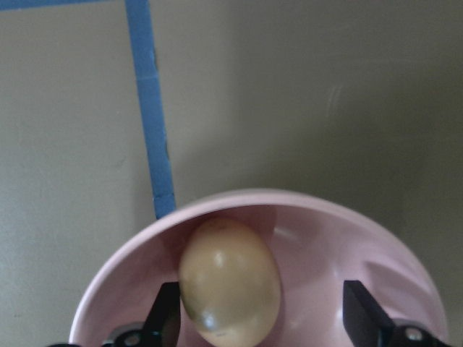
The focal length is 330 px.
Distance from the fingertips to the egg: 4cm.
